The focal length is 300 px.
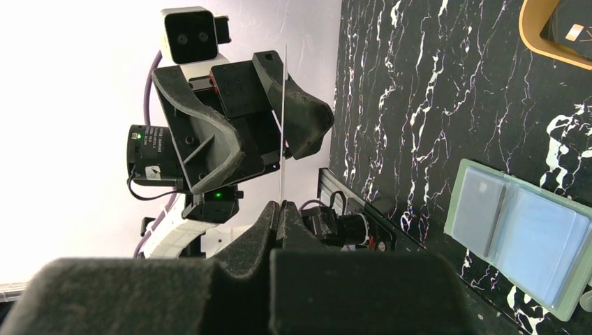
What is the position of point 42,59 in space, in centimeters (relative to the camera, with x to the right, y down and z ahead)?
(-56.6, -24.8, 66.8)

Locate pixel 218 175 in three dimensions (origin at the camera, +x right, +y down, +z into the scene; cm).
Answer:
(-5.0, 0.3, 19.4)

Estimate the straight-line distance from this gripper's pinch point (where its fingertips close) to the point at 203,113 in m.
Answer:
0.086

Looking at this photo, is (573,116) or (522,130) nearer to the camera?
(573,116)

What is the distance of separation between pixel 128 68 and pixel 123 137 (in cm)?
16.8

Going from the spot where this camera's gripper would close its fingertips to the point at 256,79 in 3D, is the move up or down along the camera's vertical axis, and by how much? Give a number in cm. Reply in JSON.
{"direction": "up", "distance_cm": 9.8}

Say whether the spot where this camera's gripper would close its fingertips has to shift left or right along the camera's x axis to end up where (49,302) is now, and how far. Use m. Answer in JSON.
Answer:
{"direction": "left", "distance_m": 0.017}

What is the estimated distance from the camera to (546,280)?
0.274 metres

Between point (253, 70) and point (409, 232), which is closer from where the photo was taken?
point (253, 70)

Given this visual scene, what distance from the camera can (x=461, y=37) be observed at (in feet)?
1.241

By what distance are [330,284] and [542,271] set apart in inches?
13.50

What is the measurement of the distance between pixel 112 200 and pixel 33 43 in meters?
0.393

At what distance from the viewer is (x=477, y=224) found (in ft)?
1.138

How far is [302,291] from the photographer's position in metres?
0.031

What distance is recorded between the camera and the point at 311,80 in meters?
0.826

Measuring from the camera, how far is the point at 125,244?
830mm

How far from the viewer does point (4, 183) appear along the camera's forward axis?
72.2 centimetres

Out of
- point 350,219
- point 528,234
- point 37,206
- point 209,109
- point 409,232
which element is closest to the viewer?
point 209,109

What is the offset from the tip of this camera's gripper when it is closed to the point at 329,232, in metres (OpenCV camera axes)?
(0.069, 0.097, 0.418)

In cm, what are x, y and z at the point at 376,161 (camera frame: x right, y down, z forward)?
(15.7, -1.8, 59.6)

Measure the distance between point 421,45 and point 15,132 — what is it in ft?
2.899

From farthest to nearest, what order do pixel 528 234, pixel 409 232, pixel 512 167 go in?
pixel 409 232 → pixel 512 167 → pixel 528 234

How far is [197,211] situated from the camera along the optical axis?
14.76 inches

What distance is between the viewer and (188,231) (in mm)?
432

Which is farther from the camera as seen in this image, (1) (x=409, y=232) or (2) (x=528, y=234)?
(1) (x=409, y=232)

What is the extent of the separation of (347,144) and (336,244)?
25.7 cm

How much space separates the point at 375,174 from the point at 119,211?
2.196ft
